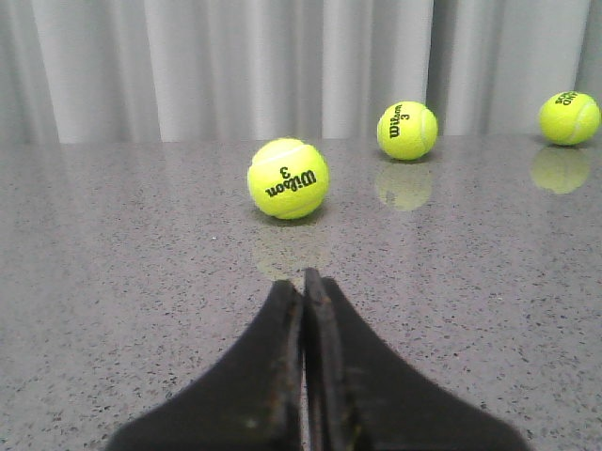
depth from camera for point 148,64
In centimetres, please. 58.9 centimeters.
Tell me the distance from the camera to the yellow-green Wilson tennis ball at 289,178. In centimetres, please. 33.8 centimeters.
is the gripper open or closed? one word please closed
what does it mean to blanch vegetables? boil briefly, then chill in ice water
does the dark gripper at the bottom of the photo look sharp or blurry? pretty blurry
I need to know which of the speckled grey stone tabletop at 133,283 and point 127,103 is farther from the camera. Point 127,103.
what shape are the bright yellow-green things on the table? they're round, like spheres.
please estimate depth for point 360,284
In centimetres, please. 28.3 centimeters.
